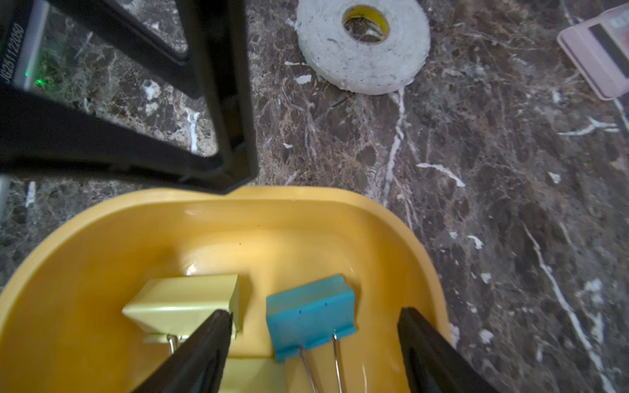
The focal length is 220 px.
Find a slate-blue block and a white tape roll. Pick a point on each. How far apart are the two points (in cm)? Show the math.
Slate-blue block: pixel (309, 311), depth ≈ 12.6 cm
White tape roll: pixel (372, 68), depth ≈ 18.4 cm
Gap in the image plane ≈ 16.9 cm
Depth gap = 18.4 − 12.6 = 5.8 cm
Distance = √(gap in the image plane² + depth gap²) = √(16.9² + 5.8²) = 17.9 cm
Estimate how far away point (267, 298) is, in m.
0.137
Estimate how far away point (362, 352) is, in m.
0.140
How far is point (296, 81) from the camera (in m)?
0.186
